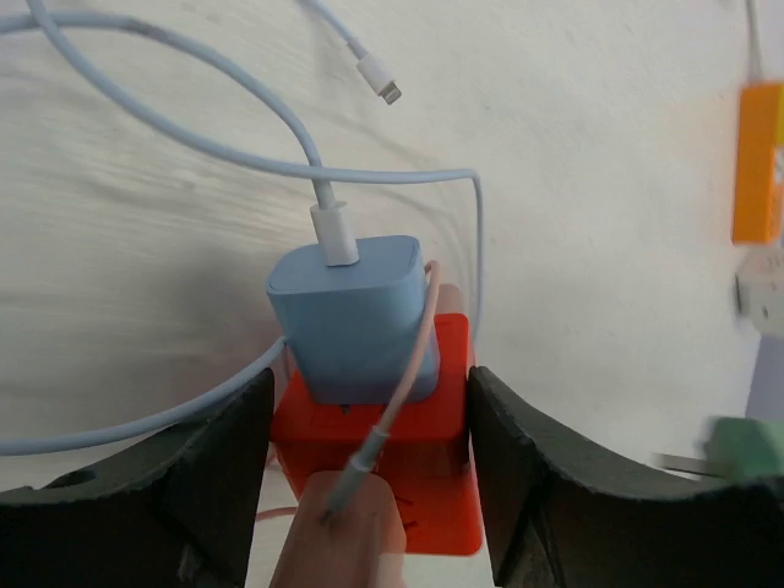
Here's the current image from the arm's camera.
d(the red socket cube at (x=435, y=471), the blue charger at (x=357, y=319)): 5.1cm.
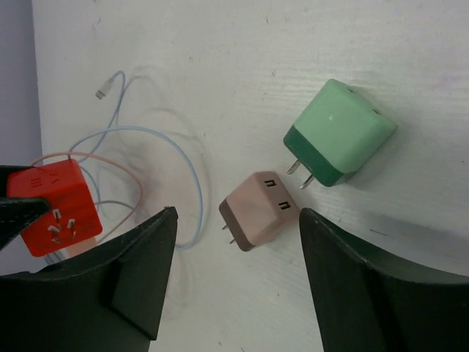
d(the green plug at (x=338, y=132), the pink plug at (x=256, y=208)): 7.3cm.
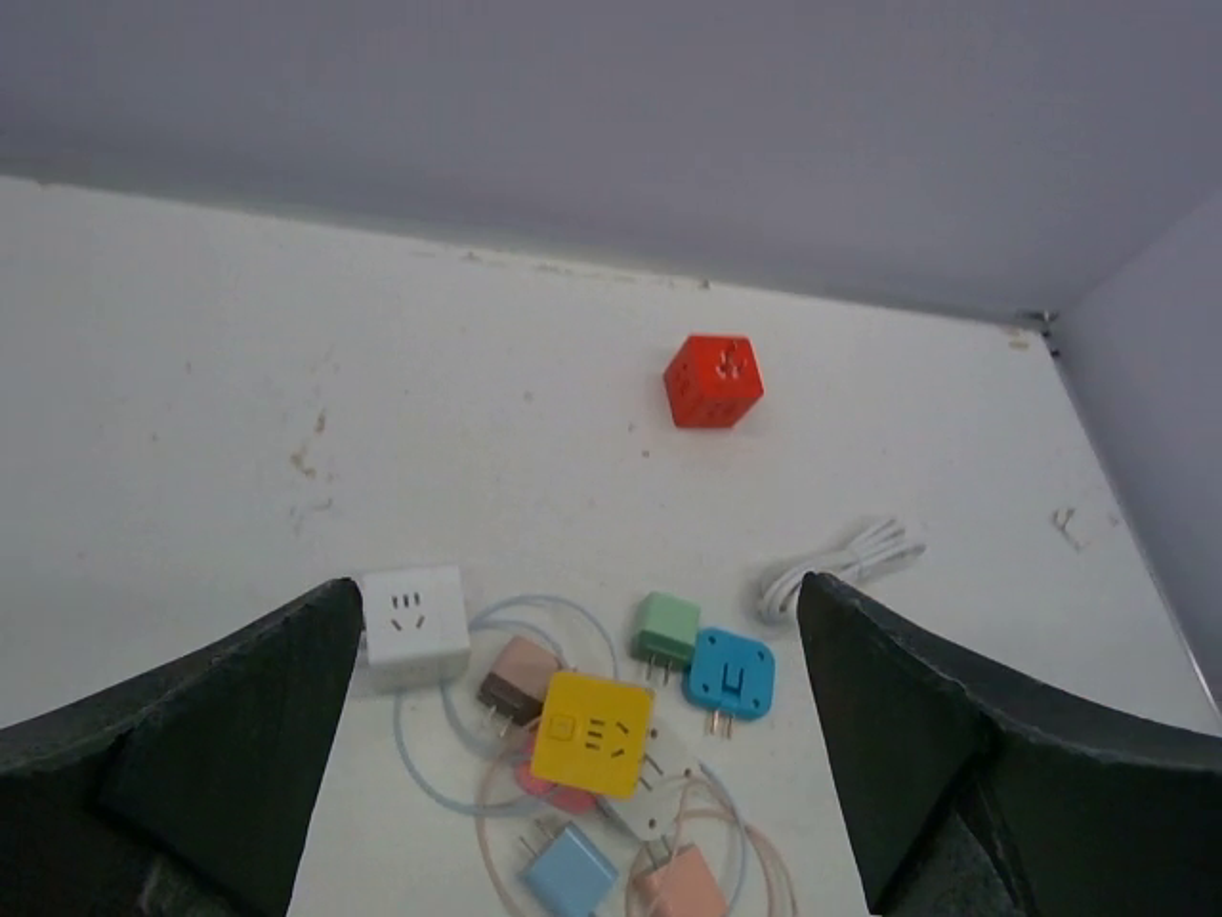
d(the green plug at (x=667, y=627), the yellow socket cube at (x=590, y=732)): 12.8cm.
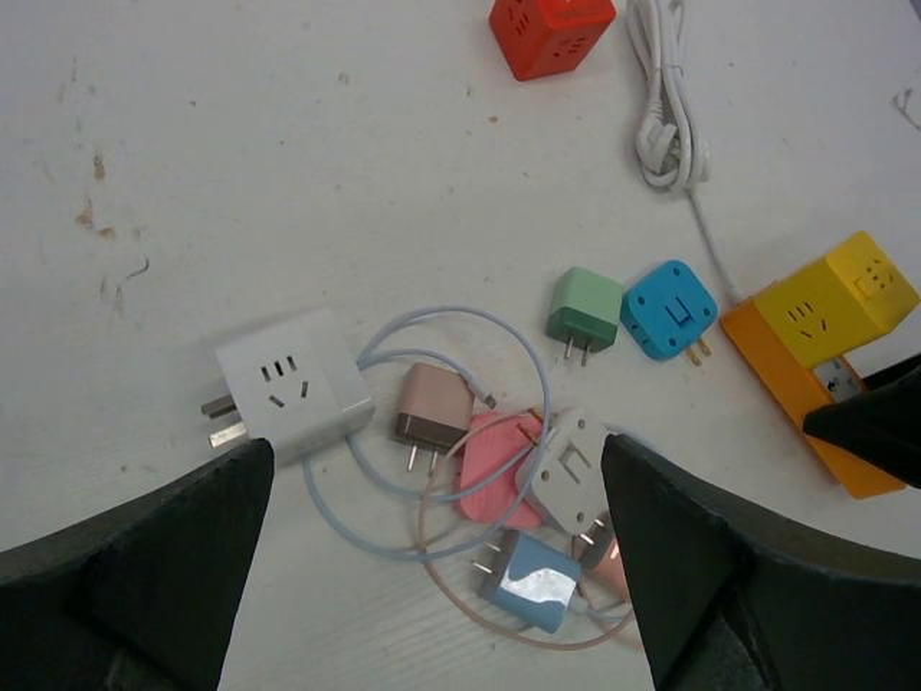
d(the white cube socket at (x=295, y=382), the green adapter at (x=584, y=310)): 18.6cm.
